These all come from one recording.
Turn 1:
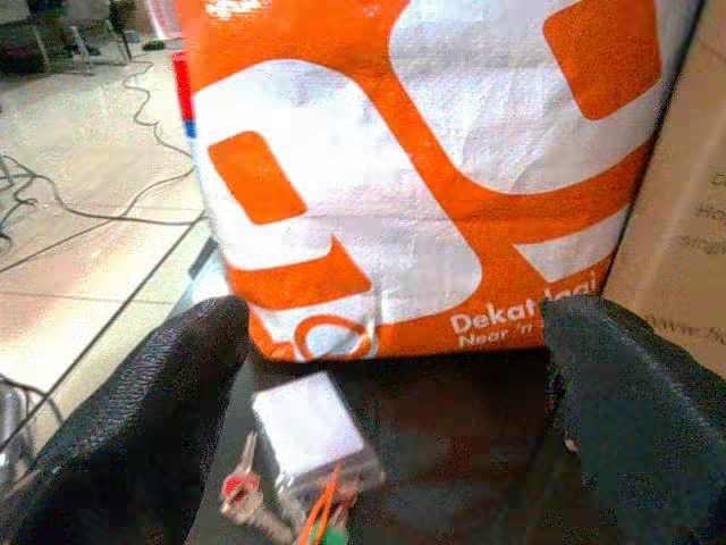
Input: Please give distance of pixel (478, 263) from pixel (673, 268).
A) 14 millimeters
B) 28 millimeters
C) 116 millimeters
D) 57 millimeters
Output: C)
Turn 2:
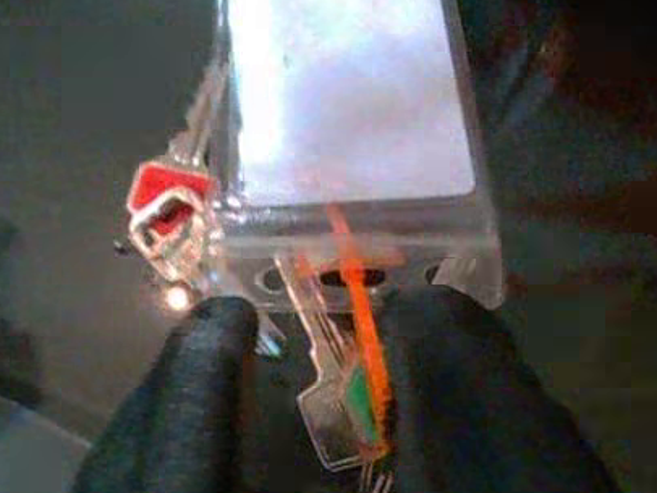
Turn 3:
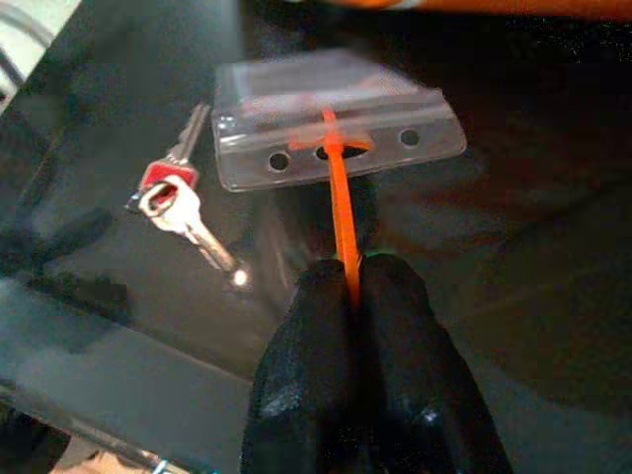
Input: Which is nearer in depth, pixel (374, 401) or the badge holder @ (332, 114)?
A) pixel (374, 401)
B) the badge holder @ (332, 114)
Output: A)
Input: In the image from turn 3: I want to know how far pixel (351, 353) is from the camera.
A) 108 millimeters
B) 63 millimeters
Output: B)
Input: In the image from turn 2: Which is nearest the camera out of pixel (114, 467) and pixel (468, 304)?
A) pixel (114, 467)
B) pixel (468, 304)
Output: A)
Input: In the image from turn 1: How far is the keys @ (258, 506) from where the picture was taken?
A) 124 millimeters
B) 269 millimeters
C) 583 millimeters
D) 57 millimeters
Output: B)
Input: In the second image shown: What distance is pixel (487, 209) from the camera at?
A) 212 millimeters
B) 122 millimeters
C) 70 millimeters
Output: B)
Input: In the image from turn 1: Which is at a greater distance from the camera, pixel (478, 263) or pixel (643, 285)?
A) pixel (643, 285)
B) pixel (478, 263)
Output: B)
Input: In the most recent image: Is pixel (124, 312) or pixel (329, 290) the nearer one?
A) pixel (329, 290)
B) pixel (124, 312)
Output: A)
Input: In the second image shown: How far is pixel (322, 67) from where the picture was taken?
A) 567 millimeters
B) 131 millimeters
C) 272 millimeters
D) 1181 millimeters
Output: B)
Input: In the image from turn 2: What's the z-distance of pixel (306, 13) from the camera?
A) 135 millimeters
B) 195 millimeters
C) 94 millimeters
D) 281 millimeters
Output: A)
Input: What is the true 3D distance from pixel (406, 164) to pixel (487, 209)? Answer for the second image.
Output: 17 millimeters
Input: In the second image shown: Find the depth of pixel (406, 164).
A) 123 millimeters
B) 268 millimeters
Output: A)
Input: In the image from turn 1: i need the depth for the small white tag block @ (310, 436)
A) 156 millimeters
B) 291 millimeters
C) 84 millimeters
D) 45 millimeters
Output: B)
